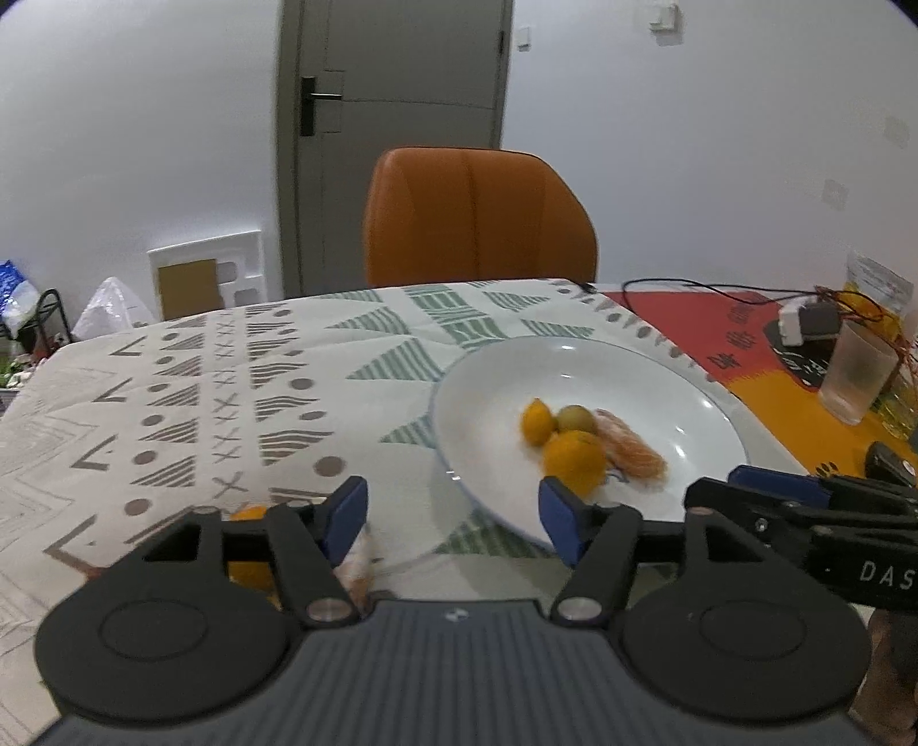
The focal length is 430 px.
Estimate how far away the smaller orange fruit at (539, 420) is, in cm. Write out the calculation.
Physical size ≈ 2.6 cm
Edges: (523, 440), (549, 409)
Apparent size = √((549 - 523)² + (440 - 409)²) = 40 px
Depth = focal length · physical size / apparent size = 430 · 2.6 / 40 = 27.9 cm
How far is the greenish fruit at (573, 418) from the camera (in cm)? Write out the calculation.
Physical size ≈ 2.7 cm
Edges: (555, 417), (596, 421)
Apparent size = √((596 - 555)² + (421 - 417)²) = 41 px
Depth = focal length · physical size / apparent size = 430 · 2.7 / 41 = 28.3 cm
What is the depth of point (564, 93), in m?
1.134
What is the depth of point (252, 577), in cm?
16.2
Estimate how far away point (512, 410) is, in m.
0.293
